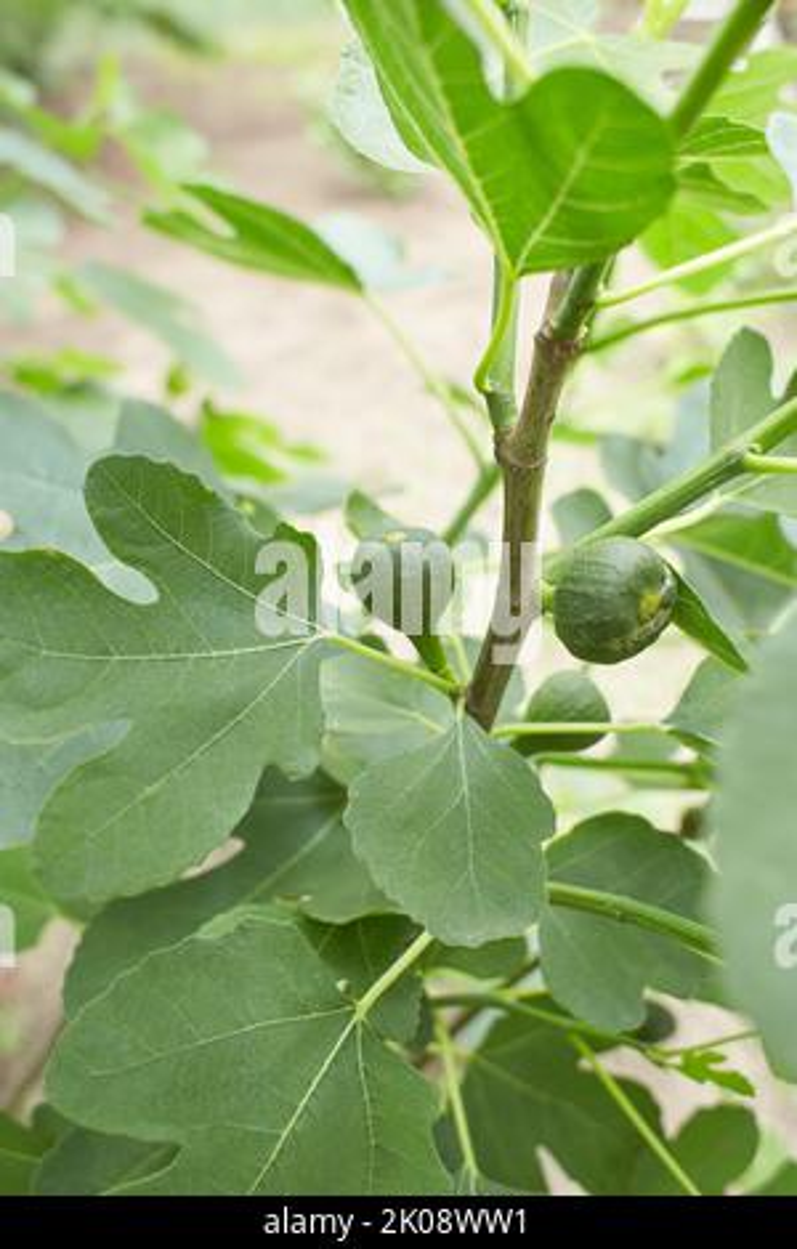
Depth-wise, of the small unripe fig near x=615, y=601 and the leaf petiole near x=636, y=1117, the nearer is the small unripe fig.
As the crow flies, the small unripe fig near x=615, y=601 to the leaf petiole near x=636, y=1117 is 203 mm.
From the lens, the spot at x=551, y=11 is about 550 mm away.
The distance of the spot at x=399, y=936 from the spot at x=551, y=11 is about 252 mm.
